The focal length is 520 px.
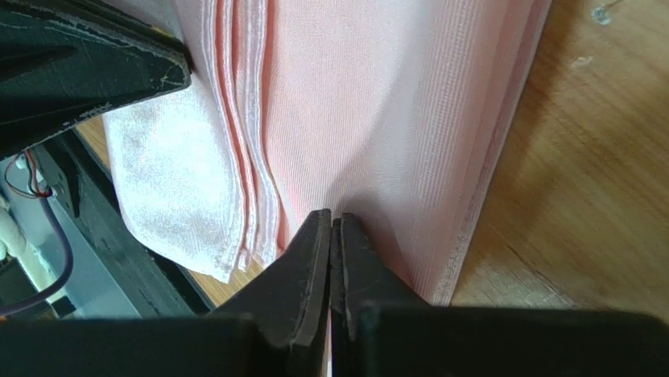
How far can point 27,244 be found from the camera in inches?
34.27

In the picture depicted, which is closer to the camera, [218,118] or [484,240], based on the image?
[484,240]

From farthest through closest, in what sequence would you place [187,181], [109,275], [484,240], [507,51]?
[109,275] → [187,181] → [484,240] → [507,51]

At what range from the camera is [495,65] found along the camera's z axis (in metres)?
0.093

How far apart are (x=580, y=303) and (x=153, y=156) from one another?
0.170 metres

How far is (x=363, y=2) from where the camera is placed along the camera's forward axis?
110mm

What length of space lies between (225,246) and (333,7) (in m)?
0.122

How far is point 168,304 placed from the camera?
0.358 meters

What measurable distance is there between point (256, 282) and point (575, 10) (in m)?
0.070

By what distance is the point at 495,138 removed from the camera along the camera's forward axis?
4.04 inches

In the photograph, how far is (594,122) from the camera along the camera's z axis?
8.7cm

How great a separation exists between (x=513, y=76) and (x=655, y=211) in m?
0.033

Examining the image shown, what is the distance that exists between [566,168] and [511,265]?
0.030m

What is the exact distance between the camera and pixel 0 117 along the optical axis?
15.3cm

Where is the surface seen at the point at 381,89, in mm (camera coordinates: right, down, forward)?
(11, -22, 117)

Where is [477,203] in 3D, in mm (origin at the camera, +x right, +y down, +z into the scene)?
(31, 3, 114)

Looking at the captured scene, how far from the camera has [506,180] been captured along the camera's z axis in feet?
0.350

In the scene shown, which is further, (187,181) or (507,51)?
(187,181)

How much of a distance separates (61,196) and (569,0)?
1.363 feet

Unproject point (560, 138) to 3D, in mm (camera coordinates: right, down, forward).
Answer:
(41, -9, 93)

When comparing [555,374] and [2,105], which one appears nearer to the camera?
[555,374]

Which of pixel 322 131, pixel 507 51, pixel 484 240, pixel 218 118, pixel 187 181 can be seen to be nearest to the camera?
pixel 507 51

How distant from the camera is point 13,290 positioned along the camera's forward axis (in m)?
3.457
